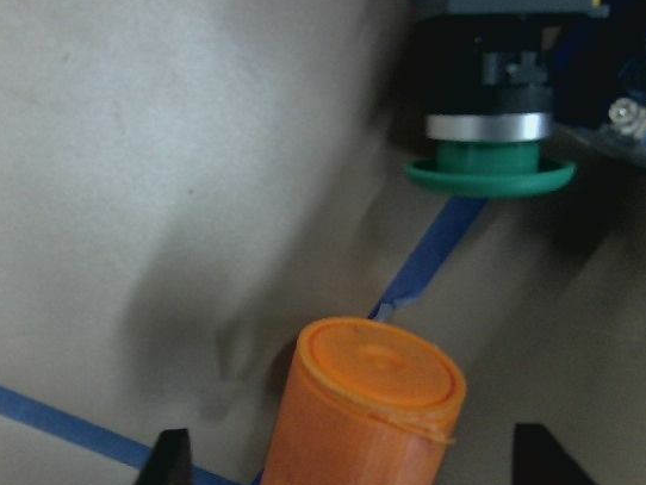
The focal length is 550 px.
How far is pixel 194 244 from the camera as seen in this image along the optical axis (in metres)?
0.154

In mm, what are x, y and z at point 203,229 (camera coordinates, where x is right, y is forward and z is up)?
(-33, 153, 4)

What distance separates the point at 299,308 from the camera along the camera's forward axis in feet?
0.539

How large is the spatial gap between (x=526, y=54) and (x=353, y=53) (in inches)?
1.70

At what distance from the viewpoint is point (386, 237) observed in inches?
6.28

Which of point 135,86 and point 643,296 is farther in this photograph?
point 643,296

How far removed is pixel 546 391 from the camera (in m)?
0.184

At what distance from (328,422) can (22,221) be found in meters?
0.097

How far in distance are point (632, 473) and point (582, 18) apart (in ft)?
0.537

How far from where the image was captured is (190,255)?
15.5 cm

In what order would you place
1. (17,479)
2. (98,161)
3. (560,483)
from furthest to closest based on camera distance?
(17,479)
(98,161)
(560,483)

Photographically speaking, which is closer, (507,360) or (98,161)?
(98,161)

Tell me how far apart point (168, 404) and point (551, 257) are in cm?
12.5

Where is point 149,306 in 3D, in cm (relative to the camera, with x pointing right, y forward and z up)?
(-5.0, 15.9, -1.9)

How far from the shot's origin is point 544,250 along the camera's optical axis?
166 mm

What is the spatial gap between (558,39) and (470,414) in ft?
0.382

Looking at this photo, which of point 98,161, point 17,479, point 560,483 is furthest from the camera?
point 17,479

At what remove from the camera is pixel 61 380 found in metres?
0.164

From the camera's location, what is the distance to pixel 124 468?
17.8cm

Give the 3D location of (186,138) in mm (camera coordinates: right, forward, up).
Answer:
(-36, 144, 27)

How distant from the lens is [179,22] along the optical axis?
13.4 centimetres

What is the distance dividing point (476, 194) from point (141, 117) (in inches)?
3.35
